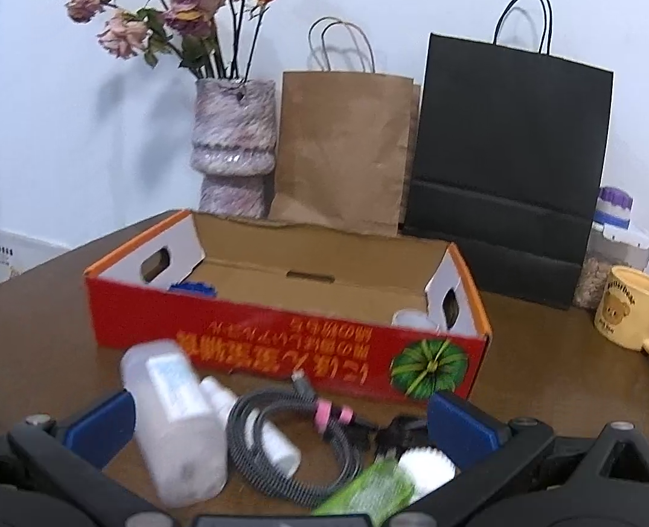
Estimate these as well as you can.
So how far away from us is the point at (147, 244) in this picture?
[1] 44.9 cm [2] 82.0 cm [3] 149.6 cm
1
How far into the scene is the point at (444, 493), counting from the camera?
[1] 6.4 cm [2] 13.3 cm [3] 27.5 cm
1
the depth at the point at (607, 407)?
[1] 68.9 cm [2] 18.7 cm [3] 35.9 cm [4] 9.7 cm
3
Which sits further from the lens, the point at (290, 67) or the point at (406, 291)?
[1] the point at (290, 67) [2] the point at (406, 291)
1
camera to the point at (197, 212) distance pls
[1] 55.9 cm [2] 34.0 cm
1
How far apart are the point at (406, 291) and the point at (290, 67) in real space, point to point?
[1] 42.3 cm [2] 21.1 cm
1
